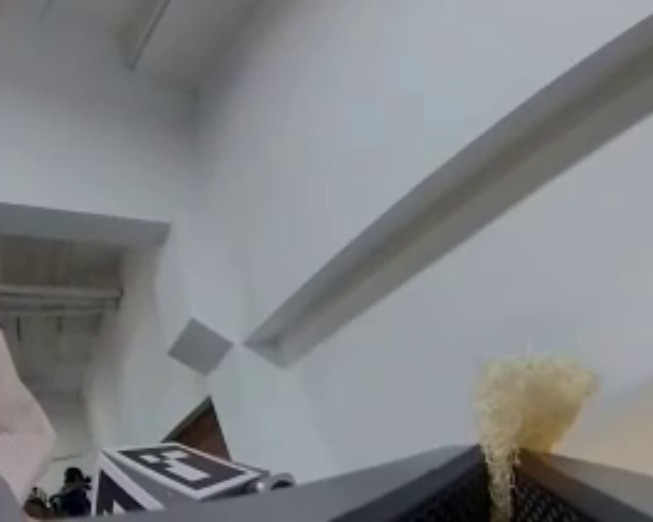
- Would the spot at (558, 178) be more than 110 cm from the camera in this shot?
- no
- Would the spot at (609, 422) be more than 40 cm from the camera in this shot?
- yes
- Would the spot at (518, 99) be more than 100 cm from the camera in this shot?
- no
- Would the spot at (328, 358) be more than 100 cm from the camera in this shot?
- yes
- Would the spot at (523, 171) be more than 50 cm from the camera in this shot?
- yes
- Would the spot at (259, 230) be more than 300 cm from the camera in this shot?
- no
